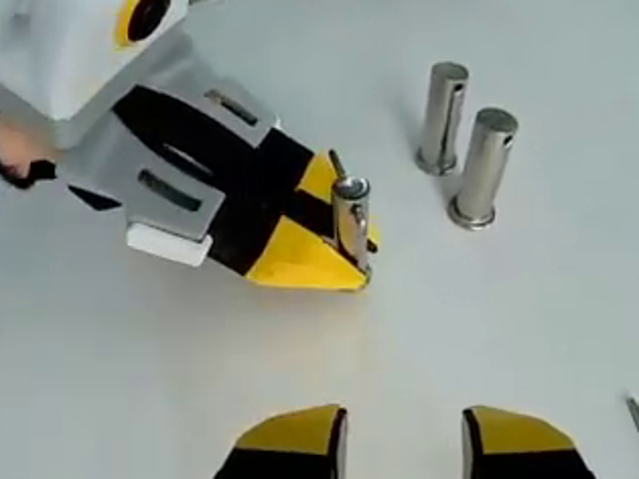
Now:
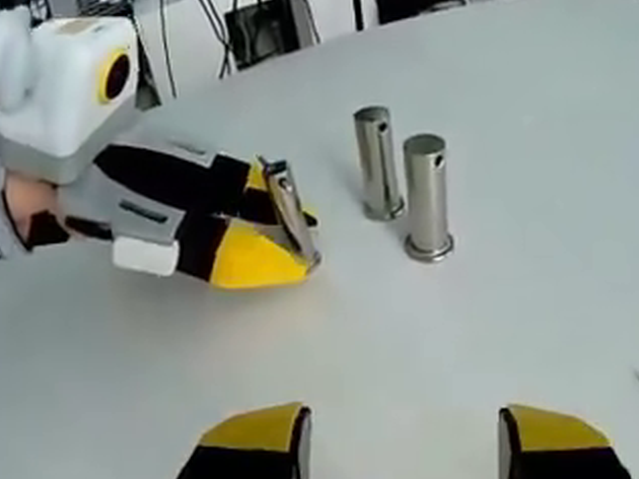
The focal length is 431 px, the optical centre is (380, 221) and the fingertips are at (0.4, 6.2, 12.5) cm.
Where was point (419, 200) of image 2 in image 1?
[477, 170]
